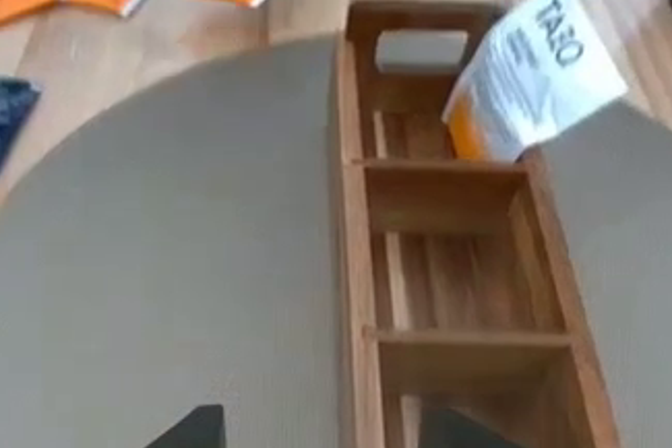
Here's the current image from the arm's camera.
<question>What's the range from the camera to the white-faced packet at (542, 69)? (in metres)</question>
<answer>0.260 metres.</answer>
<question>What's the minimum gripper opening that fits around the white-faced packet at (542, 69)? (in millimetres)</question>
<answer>76 millimetres.</answer>
